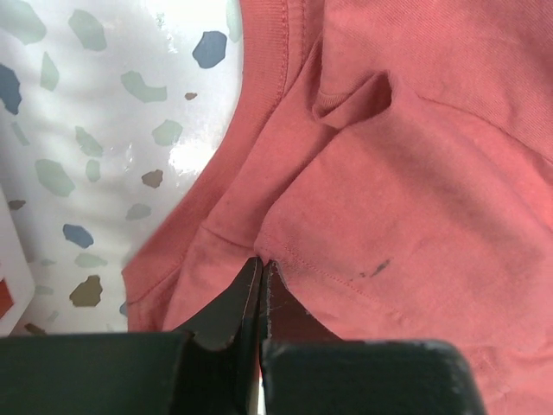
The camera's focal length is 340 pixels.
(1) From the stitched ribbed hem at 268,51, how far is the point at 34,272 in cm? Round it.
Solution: Roughly 17 cm.
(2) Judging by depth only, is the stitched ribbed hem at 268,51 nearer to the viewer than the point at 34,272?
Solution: Yes.
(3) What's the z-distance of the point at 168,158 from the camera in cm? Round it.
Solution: The depth is 16 cm.
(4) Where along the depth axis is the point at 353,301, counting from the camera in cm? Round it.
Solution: About 17 cm.
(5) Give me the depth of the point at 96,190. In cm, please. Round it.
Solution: Around 16 cm.
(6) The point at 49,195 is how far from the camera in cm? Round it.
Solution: Approximately 16 cm.
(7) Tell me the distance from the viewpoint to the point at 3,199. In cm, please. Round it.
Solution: The camera is 14 cm from the point at 3,199.
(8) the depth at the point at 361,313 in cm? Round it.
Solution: Depth: 17 cm.
